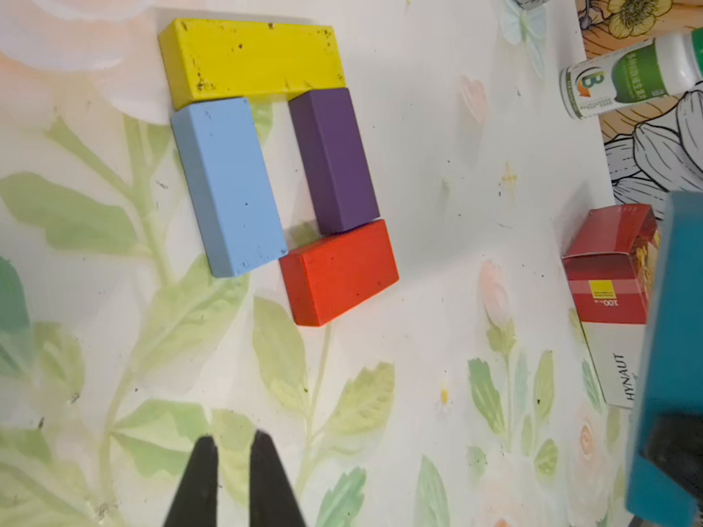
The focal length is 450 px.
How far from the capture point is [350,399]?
0.221 meters

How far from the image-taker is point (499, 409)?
1.073 feet

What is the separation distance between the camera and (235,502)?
0.554ft

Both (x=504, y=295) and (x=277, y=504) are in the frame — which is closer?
(x=277, y=504)

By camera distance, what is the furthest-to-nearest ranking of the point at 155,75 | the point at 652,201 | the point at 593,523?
1. the point at 652,201
2. the point at 593,523
3. the point at 155,75

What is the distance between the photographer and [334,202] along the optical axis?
0.206 m

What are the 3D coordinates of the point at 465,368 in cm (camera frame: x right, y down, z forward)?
(6.2, 5.7, 30.0)

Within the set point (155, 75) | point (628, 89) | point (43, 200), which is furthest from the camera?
point (628, 89)

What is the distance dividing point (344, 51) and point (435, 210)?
10.6 cm

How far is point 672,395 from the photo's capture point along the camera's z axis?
0.531 feet

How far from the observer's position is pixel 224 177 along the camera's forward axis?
0.516 ft

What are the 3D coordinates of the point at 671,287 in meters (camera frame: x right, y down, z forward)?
(0.085, 0.005, 0.152)

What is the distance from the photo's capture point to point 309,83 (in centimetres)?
19.5

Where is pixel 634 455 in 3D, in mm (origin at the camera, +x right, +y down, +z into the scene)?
(83, 53, 171)

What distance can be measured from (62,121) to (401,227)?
0.184 meters

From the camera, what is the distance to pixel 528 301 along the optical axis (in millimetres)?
376

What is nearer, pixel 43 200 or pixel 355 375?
pixel 43 200

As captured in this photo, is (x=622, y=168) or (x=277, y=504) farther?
(x=622, y=168)

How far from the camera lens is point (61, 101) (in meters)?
0.124

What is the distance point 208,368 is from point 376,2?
0.722ft

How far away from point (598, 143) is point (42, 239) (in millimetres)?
572

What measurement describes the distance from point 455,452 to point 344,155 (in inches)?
6.77

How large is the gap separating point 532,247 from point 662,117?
1.088ft
